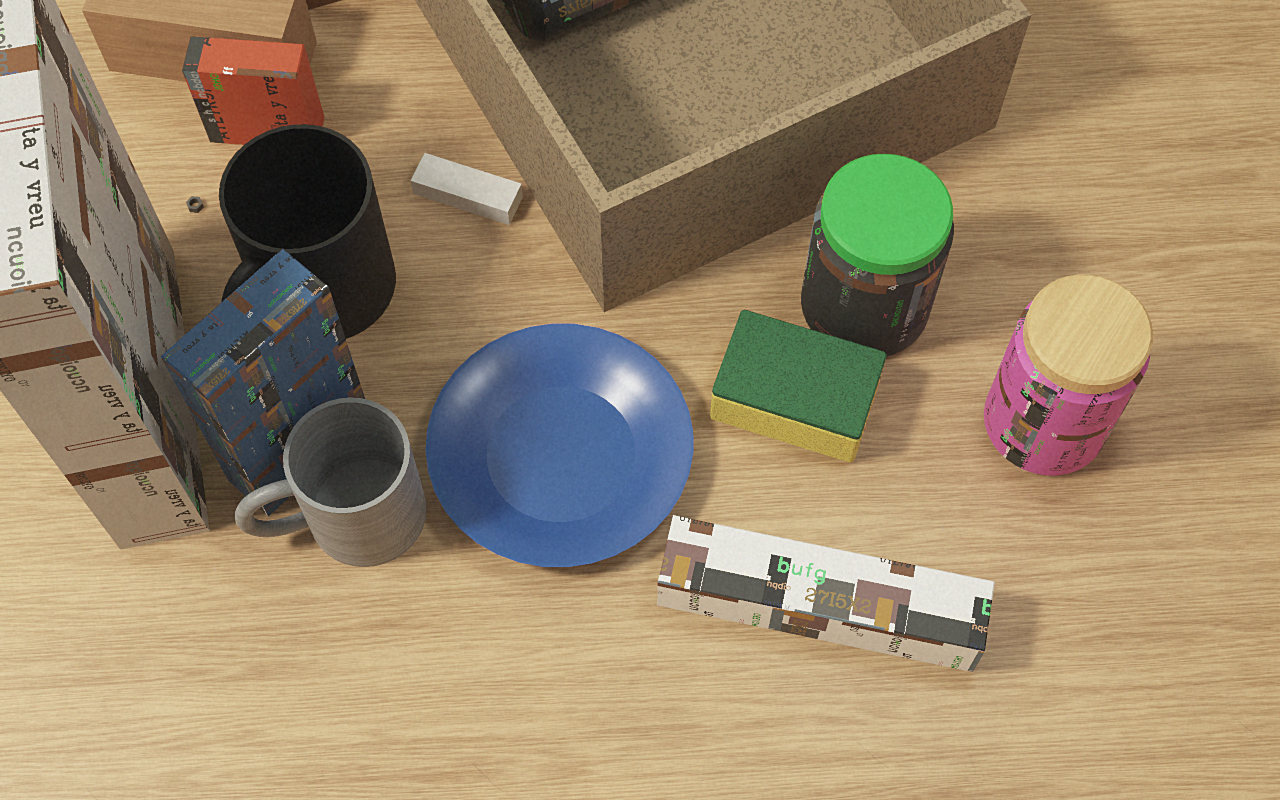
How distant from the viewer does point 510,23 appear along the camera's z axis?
3.960 ft

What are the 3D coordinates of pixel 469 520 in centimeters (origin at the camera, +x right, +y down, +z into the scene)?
(-10.1, 7.2, 102.7)

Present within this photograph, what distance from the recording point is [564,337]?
1.081m

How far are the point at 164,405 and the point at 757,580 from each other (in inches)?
13.80

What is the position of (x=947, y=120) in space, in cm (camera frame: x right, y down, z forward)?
(20.0, -18.2, 112.7)

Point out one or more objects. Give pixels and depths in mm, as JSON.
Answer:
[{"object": "jar", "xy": [877, 252], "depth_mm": 992}]

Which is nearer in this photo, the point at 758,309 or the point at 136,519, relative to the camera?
the point at 136,519

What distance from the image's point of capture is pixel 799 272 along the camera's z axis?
1.123 meters

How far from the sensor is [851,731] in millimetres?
991

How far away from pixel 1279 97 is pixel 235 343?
0.727 m

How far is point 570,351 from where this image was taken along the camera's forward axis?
1.082 m

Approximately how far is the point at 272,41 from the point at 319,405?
28.2cm

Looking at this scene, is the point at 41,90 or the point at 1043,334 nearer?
the point at 41,90

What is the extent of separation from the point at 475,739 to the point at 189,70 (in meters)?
0.458

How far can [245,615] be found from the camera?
1021mm

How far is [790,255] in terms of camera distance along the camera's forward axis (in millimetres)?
1128

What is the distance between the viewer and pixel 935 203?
1006 millimetres
